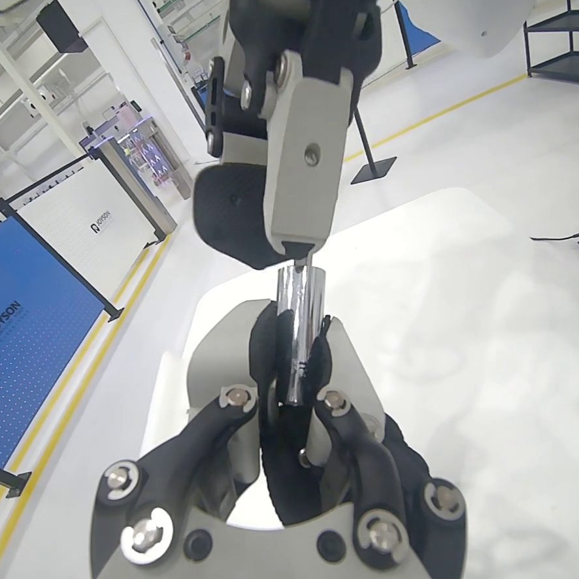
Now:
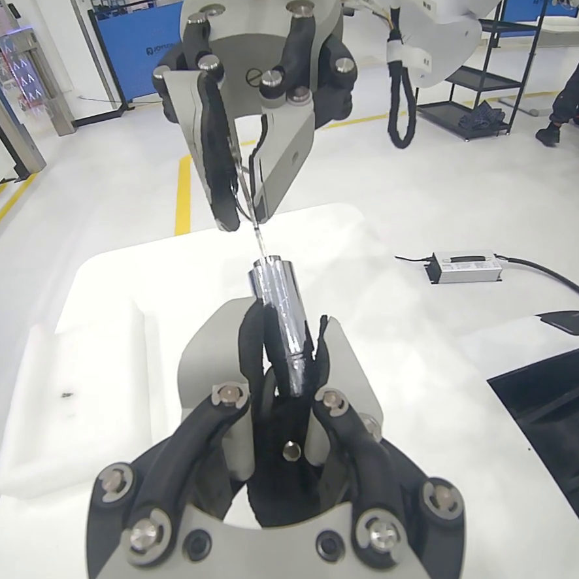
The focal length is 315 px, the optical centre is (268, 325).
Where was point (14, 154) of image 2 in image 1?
[152, 222]
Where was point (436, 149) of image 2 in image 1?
[567, 107]
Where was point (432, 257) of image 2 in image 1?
out of view
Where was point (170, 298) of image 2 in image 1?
hidden
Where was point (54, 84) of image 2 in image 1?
[175, 158]
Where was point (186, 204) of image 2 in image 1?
hidden
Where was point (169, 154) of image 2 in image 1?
hidden
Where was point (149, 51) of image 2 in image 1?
hidden
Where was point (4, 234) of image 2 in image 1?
[151, 286]
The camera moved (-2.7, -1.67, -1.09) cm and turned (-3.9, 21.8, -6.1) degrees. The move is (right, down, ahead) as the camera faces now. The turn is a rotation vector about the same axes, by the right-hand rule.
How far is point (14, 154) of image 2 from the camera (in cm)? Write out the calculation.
In image 1: (152, 222)
Lens distortion: too large to triangulate
Estimated depth ≈ 296.1 cm
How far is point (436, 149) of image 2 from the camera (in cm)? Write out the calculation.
In image 1: (567, 107)
Lens distortion: too large to triangulate
Estimated depth ≈ 223.1 cm
